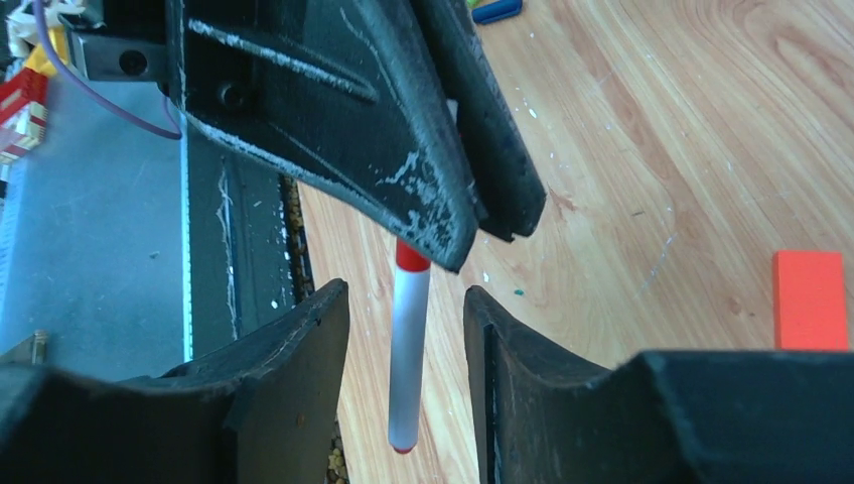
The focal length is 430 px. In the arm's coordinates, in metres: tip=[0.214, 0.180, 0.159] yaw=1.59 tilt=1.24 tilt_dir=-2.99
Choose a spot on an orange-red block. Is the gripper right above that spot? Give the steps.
Orange-red block: pixel (811, 318)
Spot straight below the gripper: (503, 338)
Gap right in the picture ~ 0.154 m
Gap up in the picture ~ -0.001 m
Picture right, in the arm's axes = (cos(yaw), sin(yaw)) = (cos(1.59), sin(1.59)) = (-0.019, 1.000)
Picture up, in the arm's axes = (-sin(yaw), cos(yaw)) = (-1.000, -0.019)
Move = gap right * picture right + gap up * picture up = 0.154 * (-0.019, 1.000) + (-0.001) * (-1.000, -0.019) = (-0.002, 0.154) m
New position = tip + move = (0.214, 0.180) + (-0.002, 0.154) = (0.212, 0.334) m
Length of the move = sqrt((-0.002)**2 + 0.154**2) = 0.154 m
Lined up (within 0.02 m)? 0.154 >= 0.02, so no
